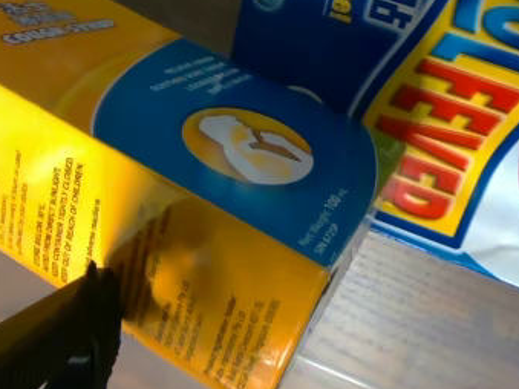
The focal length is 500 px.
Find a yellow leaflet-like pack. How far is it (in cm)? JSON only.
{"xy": [104, 147], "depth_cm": 8.9}
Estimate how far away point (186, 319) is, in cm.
9.4
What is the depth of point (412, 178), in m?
0.134
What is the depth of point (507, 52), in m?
0.116
